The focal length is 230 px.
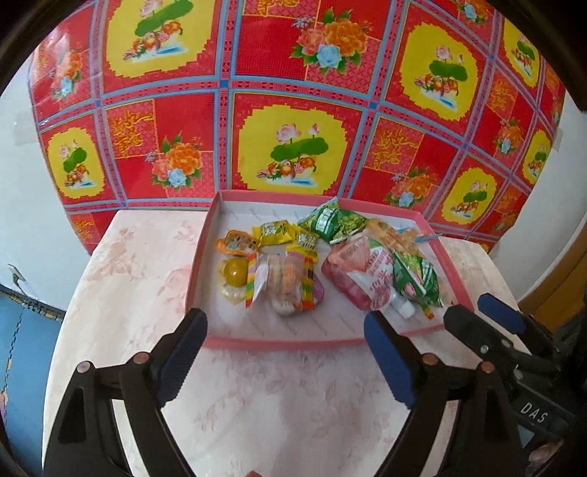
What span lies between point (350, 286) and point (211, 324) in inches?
4.94

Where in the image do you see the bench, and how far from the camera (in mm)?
(128, 279), 182 mm

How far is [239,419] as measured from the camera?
12.3 cm

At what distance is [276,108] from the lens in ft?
0.605

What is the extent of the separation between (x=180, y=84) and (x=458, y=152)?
0.333m

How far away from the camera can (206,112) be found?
0.589 feet

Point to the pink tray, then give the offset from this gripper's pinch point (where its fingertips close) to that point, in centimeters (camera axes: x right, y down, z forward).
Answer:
(279, 343), offset (-0.3, 3.0, 1.5)

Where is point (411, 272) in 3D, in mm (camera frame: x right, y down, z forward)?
(112, 20, 175)

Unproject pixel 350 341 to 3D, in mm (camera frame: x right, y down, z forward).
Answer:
(49, 68, 153)

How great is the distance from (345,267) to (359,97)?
0.552 feet

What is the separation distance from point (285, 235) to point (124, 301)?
0.174 meters

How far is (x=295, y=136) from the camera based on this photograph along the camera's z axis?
20.9 cm

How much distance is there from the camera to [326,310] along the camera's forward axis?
0.638 feet

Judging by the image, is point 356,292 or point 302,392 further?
point 356,292

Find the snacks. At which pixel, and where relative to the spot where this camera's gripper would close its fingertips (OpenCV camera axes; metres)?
(290,279), offset (0.005, -0.013, 0.034)

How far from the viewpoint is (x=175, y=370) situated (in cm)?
7.0

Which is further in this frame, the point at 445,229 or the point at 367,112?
the point at 445,229

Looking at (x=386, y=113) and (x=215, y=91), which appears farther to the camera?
(x=386, y=113)

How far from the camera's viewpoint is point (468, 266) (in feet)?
0.874

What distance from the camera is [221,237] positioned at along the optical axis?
0.235 meters
